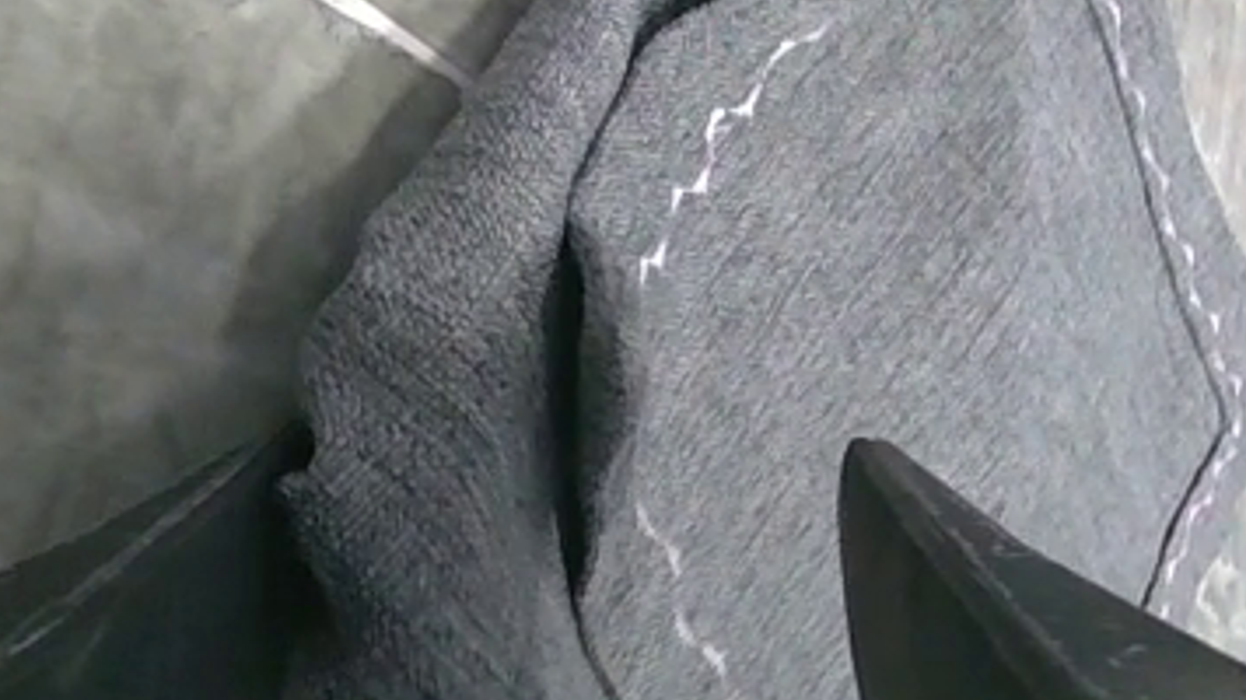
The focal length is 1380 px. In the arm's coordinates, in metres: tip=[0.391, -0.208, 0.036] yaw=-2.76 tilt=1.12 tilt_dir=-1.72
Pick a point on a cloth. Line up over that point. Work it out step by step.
Cloth: pixel (824, 166)
Where the gripper would land: (513, 462)
Offset right in the picture: about 0.080 m
Offset up in the picture: about 0.042 m
Picture right, in the arm's axes = (cos(yaw), sin(yaw)) = (cos(-2.76), sin(-2.76)) = (-0.928, -0.372)
Picture up, in the arm's axes = (-sin(yaw), cos(yaw)) = (0.372, -0.928)
Move = offset right * picture right + offset up * picture up = 0.080 * (-0.928, -0.372) + 0.042 * (0.372, -0.928) = (-0.059, -0.069) m
Goal = tip + move = (0.391, -0.208) + (-0.059, -0.069) = (0.332, -0.277) m
Distance to move = sqrt((-0.059)^2 + (-0.069)^2) = 0.091 m
Lined up already (within 0.02 m)? 0.091 >= 0.02, so no
